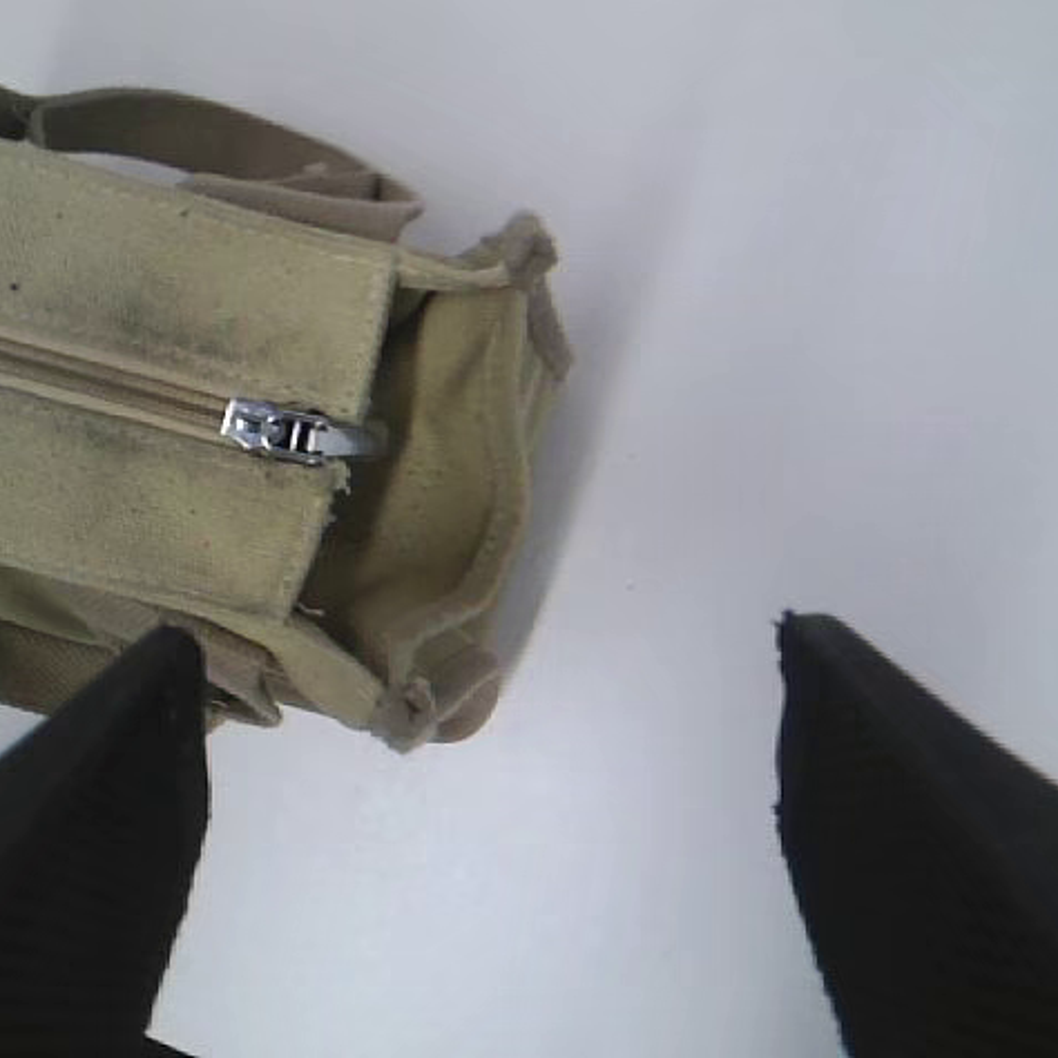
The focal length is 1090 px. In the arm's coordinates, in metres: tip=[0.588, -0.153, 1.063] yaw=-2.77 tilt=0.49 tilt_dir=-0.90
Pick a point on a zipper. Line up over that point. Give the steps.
Zipper: pixel (286, 434)
Spot straight below the gripper: (594, 581)
Error right in the picture ~ -0.060 m
Error up in the picture ~ 0.041 m
Picture right, in the arm's axes = (cos(yaw), sin(yaw)) = (cos(-2.77), sin(-2.77)) = (-0.932, -0.363)
Picture up, in the arm's axes = (-sin(yaw), cos(yaw)) = (0.363, -0.932)
Move = error right * picture right + error up * picture up = -0.060 * (-0.932, -0.363) + 0.041 * (0.363, -0.932) = (0.071, -0.016) m
Goal = tip + move = (0.588, -0.153) + (0.071, -0.016) = (0.659, -0.169) m
Distance to move = sqrt(0.071**2 + (-0.016)**2) = 0.073 m
Lined up before the move (within 0.02 m)? 0.073 >= 0.02, so no
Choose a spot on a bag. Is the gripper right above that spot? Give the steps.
Bag: pixel (99, 405)
Spot straight below the gripper: (594, 581)
Error right in the picture ~ -0.103 m
Error up in the picture ~ 0.048 m
Picture right, in the arm's axes = (cos(yaw), sin(yaw)) = (cos(-2.77), sin(-2.77)) = (-0.932, -0.363)
Picture up, in the arm's axes = (-sin(yaw), cos(yaw)) = (0.363, -0.932)
Move = error right * picture right + error up * picture up = -0.103 * (-0.932, -0.363) + 0.048 * (0.363, -0.932) = (0.113, -0.007) m
Goal = tip + move = (0.588, -0.153) + (0.113, -0.007) = (0.701, -0.160) m
Distance to move = sqrt(0.113**2 + (-0.007)**2) = 0.113 m
Lined up (within 0.02 m)? 0.113 >= 0.02, so no
